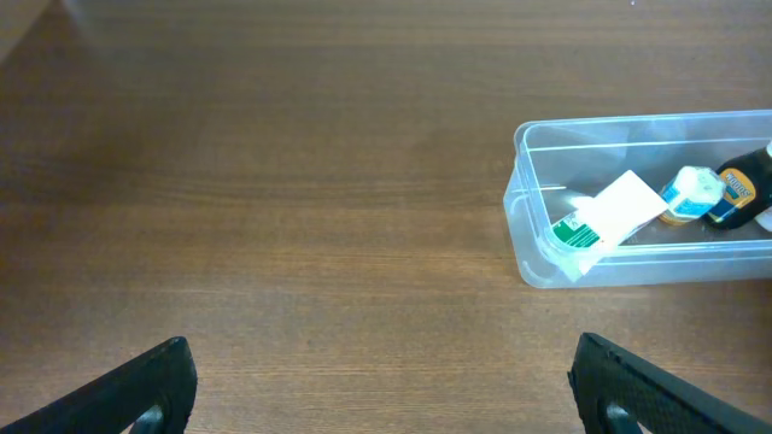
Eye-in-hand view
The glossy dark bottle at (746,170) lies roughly 17 inches from the fingertips.
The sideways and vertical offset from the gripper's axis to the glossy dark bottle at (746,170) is 13 inches to the right and 2 inches down.
